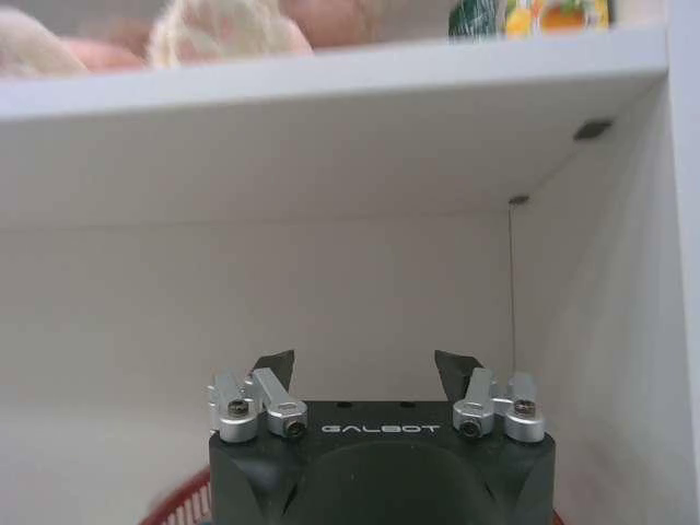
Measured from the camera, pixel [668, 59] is fifteen centimetres away.
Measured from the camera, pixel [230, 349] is forty-two centimetres away.
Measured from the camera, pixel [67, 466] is forty-four centimetres away.
